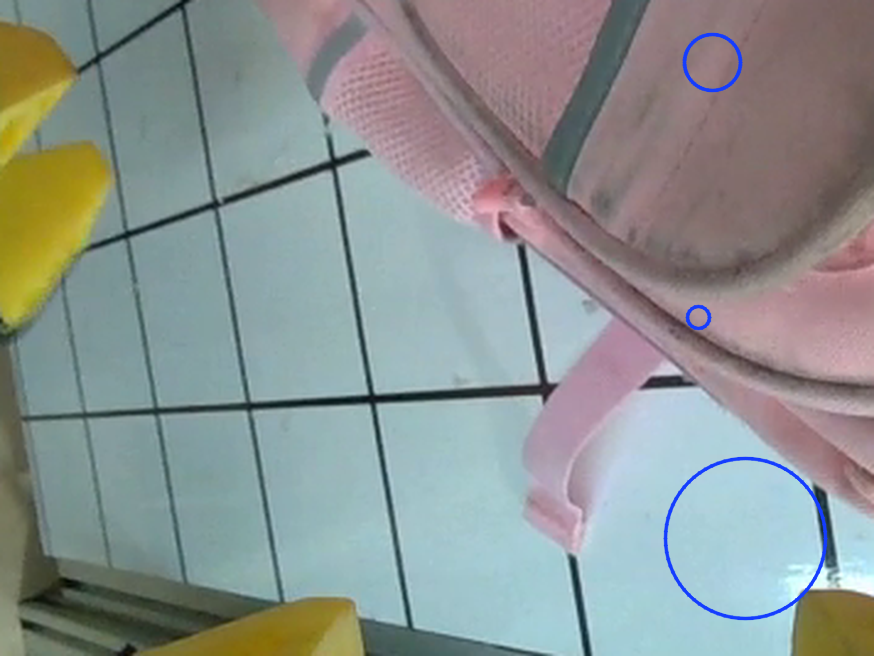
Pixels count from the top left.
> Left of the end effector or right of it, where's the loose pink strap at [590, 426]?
Right, I think.
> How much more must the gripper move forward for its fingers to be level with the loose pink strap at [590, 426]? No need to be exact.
0.20 m along the approach axis.
